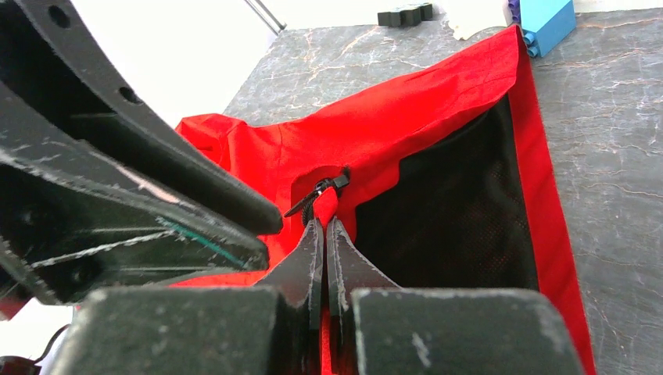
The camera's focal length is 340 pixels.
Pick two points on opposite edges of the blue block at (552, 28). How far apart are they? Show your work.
Real span ≈ 4.9 cm
Edges: (522, 28), (574, 28)
Apparent span = 574 − 522 = 52 px
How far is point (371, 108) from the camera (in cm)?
36.3
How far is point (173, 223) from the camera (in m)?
0.118
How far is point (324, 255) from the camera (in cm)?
10.4
